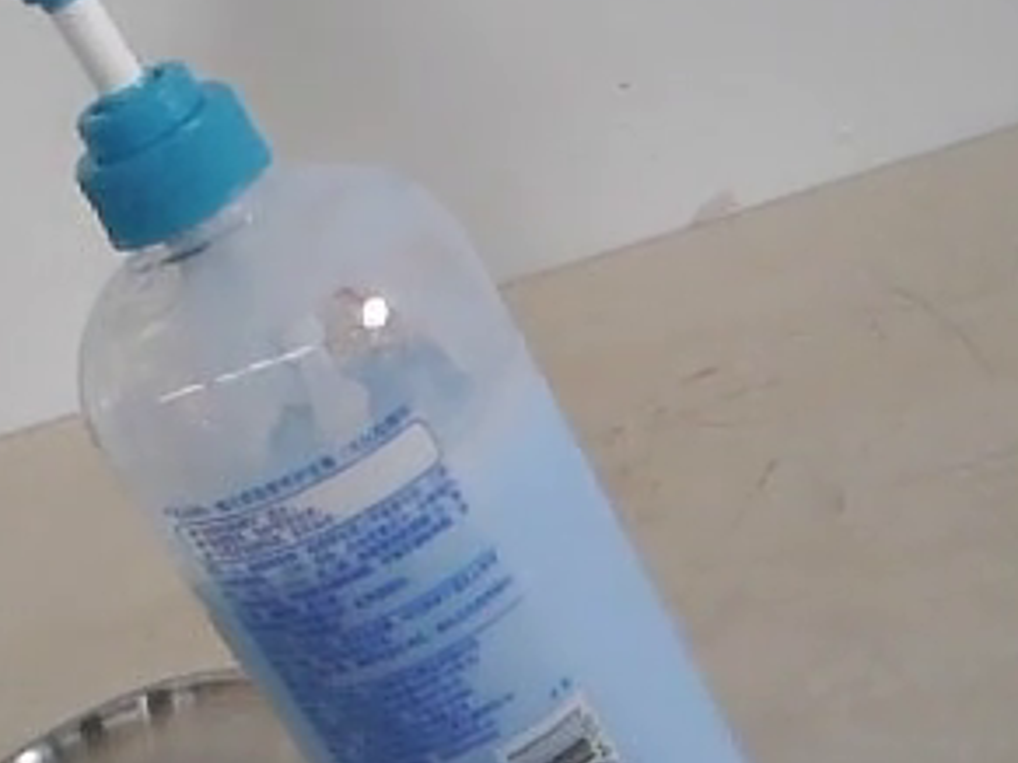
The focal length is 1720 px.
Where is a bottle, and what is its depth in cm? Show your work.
Pixel: (320, 400)
Edges: (160, 529), (513, 322)
Span in the image = √((513 − 160)² + (529 − 322)²) = 409 px
Physical span ≈ 8.1 cm
Depth = focal length × physical span / span in the image = 1720 × 8.1 / 409 = 34.1 cm
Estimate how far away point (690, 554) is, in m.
0.514
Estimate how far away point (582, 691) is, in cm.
35.2
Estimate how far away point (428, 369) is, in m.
0.324
